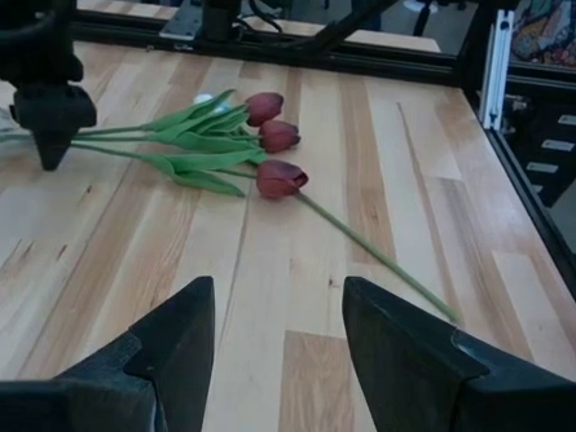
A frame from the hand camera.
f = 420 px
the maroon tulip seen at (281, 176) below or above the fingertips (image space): above
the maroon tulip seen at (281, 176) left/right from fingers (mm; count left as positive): -26
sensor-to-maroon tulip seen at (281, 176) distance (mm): 388
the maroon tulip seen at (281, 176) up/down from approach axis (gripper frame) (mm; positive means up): -35
